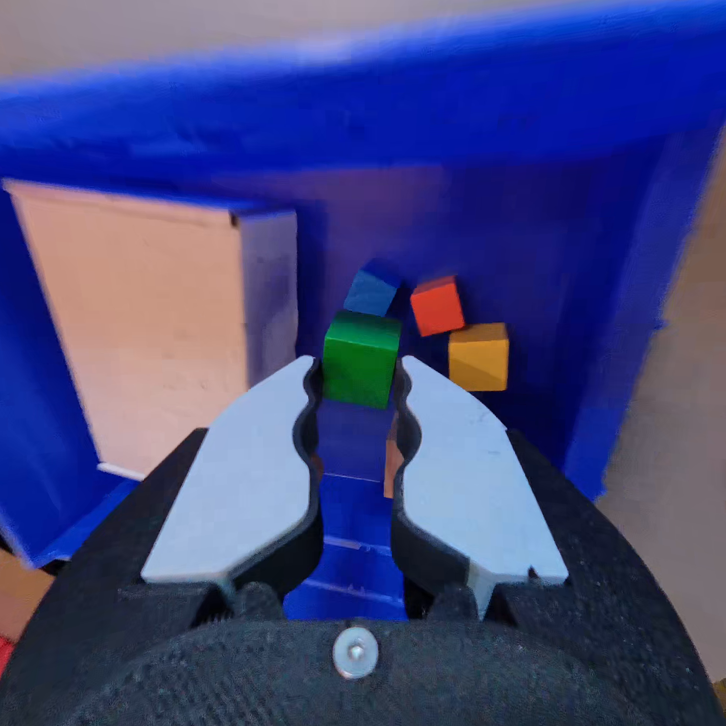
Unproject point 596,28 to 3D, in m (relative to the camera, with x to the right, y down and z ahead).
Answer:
(0.039, -0.055, 0.069)

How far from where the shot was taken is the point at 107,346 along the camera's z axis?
0.189 m

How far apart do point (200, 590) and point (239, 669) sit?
1.7 cm

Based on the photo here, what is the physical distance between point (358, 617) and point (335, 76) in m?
0.208

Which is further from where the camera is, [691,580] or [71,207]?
[691,580]

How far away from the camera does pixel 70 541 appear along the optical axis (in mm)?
221

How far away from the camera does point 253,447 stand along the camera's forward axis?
87 mm

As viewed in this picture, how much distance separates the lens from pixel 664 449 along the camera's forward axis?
7.86 inches

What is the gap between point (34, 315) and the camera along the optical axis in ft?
0.679

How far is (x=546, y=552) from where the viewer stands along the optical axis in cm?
6.5

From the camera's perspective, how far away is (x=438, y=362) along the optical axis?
21.0 cm

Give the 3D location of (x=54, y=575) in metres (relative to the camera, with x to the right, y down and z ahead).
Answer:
(-0.326, 0.226, 0.387)

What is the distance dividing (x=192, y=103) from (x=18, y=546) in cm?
24.6

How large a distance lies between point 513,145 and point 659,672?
14.9 cm

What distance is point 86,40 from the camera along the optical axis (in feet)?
0.619

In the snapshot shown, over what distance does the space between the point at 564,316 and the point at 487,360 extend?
0.043m

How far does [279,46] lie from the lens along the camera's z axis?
6.76 inches

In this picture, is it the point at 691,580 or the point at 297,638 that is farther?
the point at 691,580

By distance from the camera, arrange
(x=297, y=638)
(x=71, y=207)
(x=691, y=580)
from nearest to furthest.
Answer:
(x=297, y=638)
(x=71, y=207)
(x=691, y=580)

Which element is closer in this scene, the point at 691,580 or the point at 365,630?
the point at 365,630

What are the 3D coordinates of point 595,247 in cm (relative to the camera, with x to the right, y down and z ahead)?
(9.0, -4.4, 15.5)

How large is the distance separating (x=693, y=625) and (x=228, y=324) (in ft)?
1.099

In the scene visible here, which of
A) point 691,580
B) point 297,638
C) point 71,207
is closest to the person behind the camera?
point 297,638
